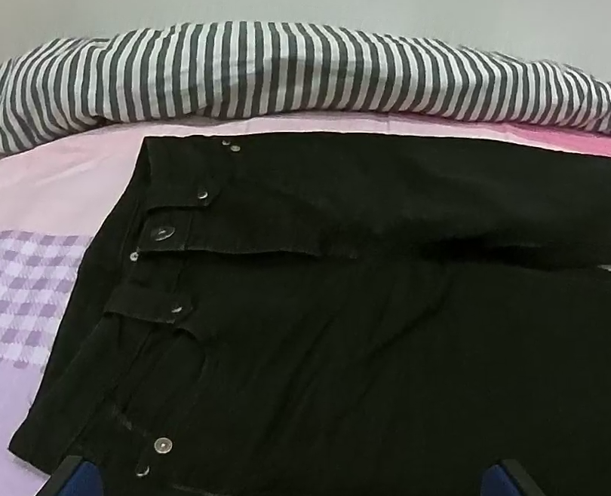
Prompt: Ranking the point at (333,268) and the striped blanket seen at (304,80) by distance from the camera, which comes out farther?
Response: the striped blanket seen at (304,80)

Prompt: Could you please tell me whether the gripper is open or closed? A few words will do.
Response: It is open.

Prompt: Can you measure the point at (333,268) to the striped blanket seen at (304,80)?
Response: 0.262 m

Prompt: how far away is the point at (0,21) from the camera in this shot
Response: 0.565 m

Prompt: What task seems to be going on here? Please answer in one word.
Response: Folding

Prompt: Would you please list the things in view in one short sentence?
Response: A pair of black trousers, a long striped bolster or rolled blanket, a pink and purple bed sheet, a pale wall and two gripper tips are in view.

